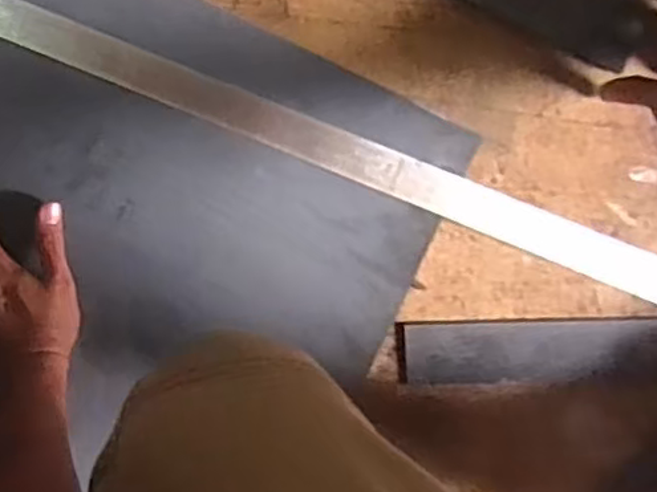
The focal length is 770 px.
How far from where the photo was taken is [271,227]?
23.51 inches

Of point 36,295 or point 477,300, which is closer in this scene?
point 36,295

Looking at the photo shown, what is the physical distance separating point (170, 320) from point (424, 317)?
196mm

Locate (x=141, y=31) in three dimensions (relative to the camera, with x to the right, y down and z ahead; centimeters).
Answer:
(-13.9, -16.0, 54.9)

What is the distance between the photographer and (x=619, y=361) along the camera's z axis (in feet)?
2.193

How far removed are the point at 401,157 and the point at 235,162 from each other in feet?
0.411

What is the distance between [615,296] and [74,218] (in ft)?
1.371

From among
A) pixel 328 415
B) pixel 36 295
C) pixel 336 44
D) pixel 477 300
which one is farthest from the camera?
pixel 477 300

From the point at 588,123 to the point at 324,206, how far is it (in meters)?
0.208

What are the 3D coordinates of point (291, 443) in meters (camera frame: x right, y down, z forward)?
(-0.017, 0.076, 0.313)

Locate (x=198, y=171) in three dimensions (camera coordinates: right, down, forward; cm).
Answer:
(-9.9, -5.6, 57.6)

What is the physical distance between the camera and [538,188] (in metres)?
0.635

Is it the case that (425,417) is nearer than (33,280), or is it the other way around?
(33,280)

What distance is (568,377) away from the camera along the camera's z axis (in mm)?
665

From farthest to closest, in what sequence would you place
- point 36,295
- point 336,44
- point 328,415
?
1. point 336,44
2. point 36,295
3. point 328,415

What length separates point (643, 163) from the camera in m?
0.649

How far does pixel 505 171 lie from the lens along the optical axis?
62.9cm

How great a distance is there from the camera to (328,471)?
0.314 m

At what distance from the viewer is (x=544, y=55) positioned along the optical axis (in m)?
0.625

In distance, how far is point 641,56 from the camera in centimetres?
62.9

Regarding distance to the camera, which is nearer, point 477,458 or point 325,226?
point 325,226

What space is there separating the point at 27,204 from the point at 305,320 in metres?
0.232

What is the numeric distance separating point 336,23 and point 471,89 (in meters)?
0.114
